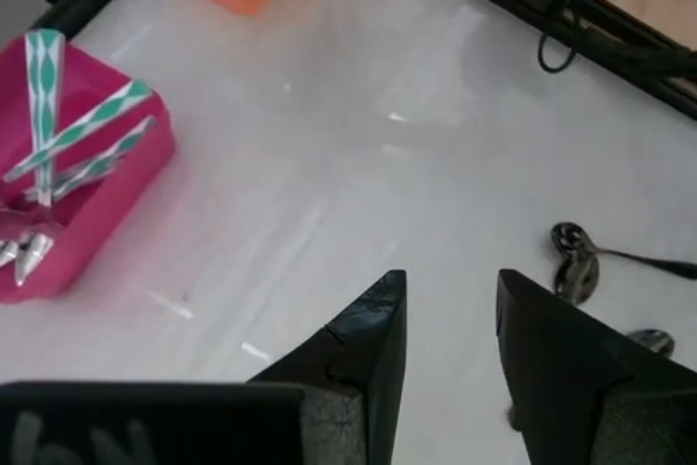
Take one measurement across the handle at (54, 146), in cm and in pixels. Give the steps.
True size: about 13.1 cm
Edges: (4, 181), (145, 85)
Size in the image = sqrt((145 - 4)^2 + (181 - 85)^2) = 171 px
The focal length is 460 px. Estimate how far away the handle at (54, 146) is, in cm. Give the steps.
Distance from the camera = focal length * true size / size in the image = 460 * 13.1 / 171 = 35.2 cm
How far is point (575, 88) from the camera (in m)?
0.51
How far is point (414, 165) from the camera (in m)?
0.45
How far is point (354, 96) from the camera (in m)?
0.46
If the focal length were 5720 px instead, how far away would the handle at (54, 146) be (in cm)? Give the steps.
Distance from the camera = focal length * true size / size in the image = 5720 * 13.1 / 171 = 438.2 cm
